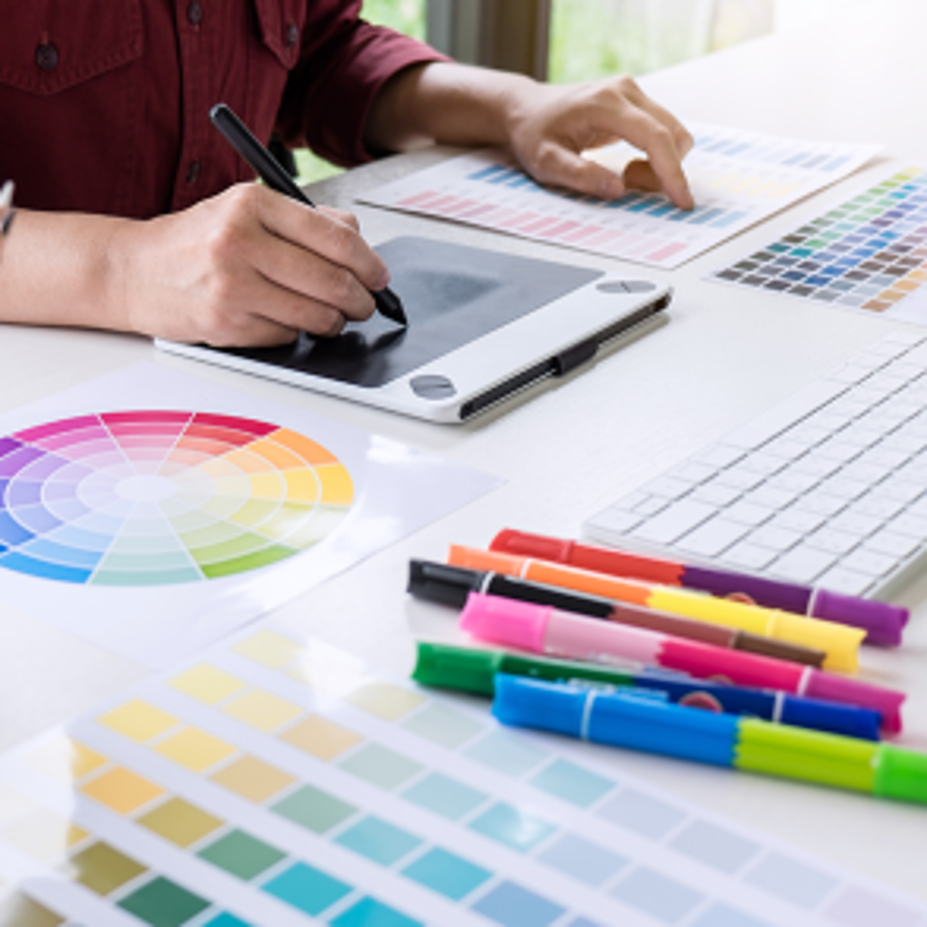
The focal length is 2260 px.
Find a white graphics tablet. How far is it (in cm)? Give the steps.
Position in the image: (461, 332)
Endpoints: (159, 345), (670, 294)
Apparent span = √((670 - 159)² + (345 - 294)²) = 514 px
True span ≈ 18.7 cm
Depth = focal length · true span / apparent span = 2260 · 18.7 / 514 = 82.2 cm
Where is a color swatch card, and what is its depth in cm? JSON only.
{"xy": [389, 906], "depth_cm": 52.5}
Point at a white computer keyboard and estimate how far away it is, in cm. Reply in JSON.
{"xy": [862, 465], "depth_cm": 72.3}
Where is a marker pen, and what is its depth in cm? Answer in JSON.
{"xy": [736, 745], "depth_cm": 56.8}
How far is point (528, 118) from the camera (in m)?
1.060
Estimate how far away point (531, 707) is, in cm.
58.4
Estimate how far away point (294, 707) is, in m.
0.598
